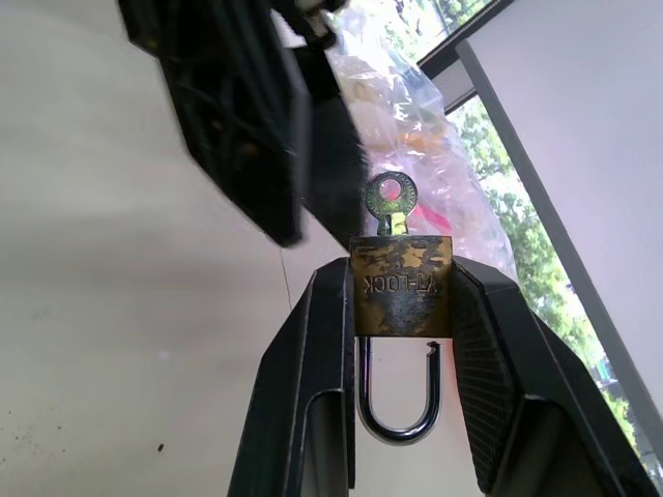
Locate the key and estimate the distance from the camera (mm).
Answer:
[393,202], 107 mm

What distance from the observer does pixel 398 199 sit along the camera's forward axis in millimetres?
107

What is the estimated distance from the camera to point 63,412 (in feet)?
0.56

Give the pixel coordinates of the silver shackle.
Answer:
(399,399)

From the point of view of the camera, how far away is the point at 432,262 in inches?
3.75

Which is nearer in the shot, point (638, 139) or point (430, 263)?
point (430, 263)

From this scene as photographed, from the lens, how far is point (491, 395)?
64 mm

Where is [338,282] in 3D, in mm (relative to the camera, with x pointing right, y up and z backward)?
(2, -7, -84)

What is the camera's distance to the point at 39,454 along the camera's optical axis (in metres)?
0.16

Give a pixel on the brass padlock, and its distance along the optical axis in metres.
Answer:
[403, 286], 0.094 metres

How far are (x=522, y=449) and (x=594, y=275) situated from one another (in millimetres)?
650

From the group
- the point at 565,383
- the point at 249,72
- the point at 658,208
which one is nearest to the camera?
the point at 565,383

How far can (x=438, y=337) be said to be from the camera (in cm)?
9.1

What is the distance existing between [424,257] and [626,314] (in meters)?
0.62

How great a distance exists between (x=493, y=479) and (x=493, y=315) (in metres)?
0.03

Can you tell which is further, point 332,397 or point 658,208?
point 658,208

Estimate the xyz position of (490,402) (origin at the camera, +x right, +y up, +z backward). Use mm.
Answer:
(26, -24, -64)

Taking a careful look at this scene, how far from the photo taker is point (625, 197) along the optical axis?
22.42 inches

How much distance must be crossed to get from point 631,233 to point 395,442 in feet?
2.02

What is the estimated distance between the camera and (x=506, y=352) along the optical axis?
0.06m
